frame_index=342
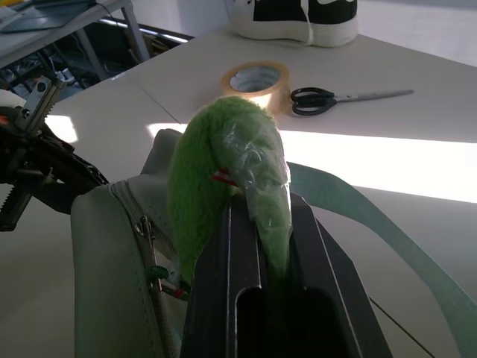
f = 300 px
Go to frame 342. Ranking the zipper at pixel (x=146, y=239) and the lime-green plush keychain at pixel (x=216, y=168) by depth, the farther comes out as the zipper.
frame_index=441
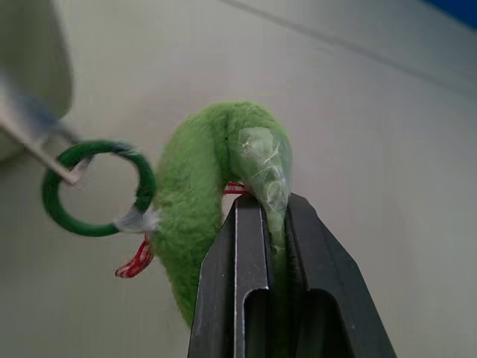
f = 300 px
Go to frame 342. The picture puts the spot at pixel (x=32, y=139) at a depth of 19 cm.
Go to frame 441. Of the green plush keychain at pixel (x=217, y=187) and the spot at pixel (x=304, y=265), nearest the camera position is the spot at pixel (x=304, y=265).
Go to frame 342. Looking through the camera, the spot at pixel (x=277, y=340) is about 6 cm away.
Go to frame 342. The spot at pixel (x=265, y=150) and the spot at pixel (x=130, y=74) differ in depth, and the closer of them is the spot at pixel (x=265, y=150).
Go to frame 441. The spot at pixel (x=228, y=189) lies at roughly 10 cm from the camera.
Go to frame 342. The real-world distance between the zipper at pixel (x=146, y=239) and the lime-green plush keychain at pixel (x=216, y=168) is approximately 6 cm.
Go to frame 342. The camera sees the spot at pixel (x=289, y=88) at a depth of 49 cm.
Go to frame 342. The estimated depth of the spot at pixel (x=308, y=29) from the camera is 58 cm.
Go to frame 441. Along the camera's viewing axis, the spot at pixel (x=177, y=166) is 10 cm out.
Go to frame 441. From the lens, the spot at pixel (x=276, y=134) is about 9 cm away.
